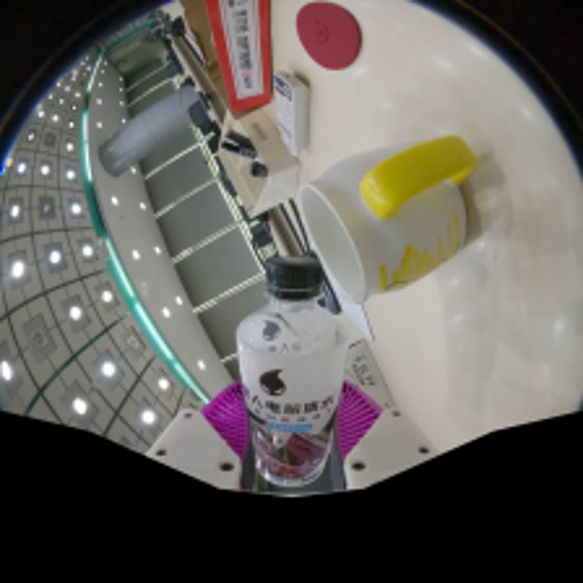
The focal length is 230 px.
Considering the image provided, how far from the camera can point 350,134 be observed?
0.574 ft

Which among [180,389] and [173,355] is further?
[173,355]

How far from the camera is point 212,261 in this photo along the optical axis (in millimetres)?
5156

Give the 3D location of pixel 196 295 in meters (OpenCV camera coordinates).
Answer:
(-2.347, 0.125, 5.196)

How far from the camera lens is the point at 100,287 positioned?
217.3 centimetres

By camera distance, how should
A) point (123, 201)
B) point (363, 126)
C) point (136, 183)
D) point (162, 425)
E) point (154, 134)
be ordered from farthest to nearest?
point (136, 183) → point (123, 201) → point (154, 134) → point (162, 425) → point (363, 126)

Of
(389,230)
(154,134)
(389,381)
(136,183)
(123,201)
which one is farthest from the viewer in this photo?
(136,183)

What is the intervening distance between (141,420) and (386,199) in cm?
293.5

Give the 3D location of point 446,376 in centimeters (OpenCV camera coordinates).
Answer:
(18.2, 10.2, 20.9)

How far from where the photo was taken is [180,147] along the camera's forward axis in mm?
4749

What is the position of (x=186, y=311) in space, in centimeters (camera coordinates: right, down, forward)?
(-240.5, 46.8, 471.5)

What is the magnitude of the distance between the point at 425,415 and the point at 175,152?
22.730 feet

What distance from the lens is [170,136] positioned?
3236mm

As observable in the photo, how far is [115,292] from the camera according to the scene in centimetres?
252.0

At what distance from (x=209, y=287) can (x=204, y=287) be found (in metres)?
0.135

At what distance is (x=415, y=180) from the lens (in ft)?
0.215

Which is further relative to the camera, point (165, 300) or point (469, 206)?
point (165, 300)

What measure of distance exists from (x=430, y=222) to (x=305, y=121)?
8.90 inches

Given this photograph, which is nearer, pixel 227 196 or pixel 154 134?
pixel 154 134

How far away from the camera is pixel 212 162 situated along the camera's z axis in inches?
193.18

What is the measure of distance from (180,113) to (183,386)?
16.017 ft

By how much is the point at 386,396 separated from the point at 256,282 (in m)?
4.888

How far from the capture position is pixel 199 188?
4.959 meters
